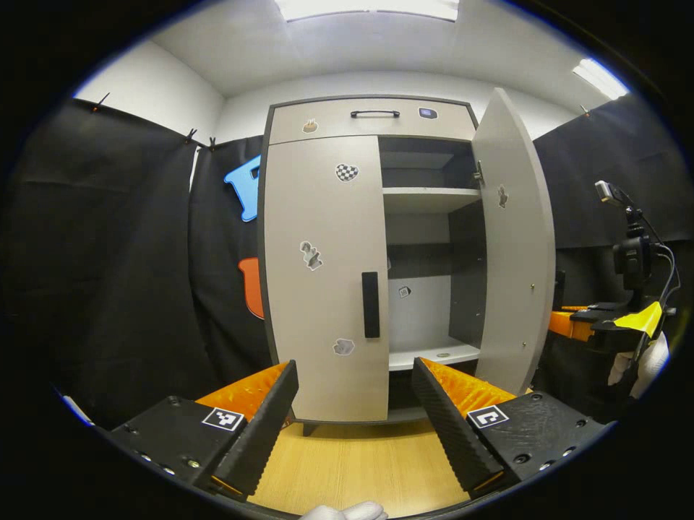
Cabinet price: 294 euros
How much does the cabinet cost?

The cabinet costs 294 euros.

Give me the depth of the point at (440,111). No need to be exact.

433 millimeters

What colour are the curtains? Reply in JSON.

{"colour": "black"}

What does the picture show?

A robot gripper faces a pale cabinet with stickers on it and its right door open, with black curtains around it.

the depth at the point at (191,316)? No need to be exact.

850 millimeters

how far away is the black handle at (369,305) from the camera in this shot
No need to be exact.

423 millimeters

Determine whether the grey shoe cabinet at (303,119) is located at a distance greater than 200 millimeters from the camera. (yes/no)

Yes

